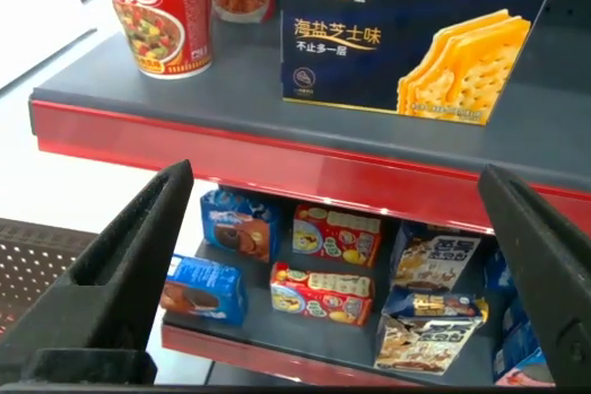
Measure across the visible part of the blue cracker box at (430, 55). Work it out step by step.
True size ≈ 14.9 cm
Endpoints: (283, 55), (518, 55)
Apparent size = 518 - 283 = 235 px
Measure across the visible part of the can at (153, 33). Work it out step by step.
True size ≈ 6.0 cm
Endpoints: (124, 33), (209, 33)
Apparent size = 209 - 124 = 85 px
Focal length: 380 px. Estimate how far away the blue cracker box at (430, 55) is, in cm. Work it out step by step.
Distance = focal length × true size / apparent size = 380 × 14.9 / 235 = 24.1 cm
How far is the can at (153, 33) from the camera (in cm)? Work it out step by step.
Distance = focal length × true size / apparent size = 380 × 6.0 / 85 = 26.8 cm
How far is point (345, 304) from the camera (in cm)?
51.7
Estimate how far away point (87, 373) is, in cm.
6.4
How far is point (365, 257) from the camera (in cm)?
60.3
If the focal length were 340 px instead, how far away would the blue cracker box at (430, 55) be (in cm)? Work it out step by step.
Distance = focal length × true size / apparent size = 340 × 14.9 / 235 = 21.6 cm
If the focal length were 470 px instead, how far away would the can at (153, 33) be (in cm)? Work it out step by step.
Distance = focal length × true size / apparent size = 470 × 6.0 / 85 = 33.2 cm
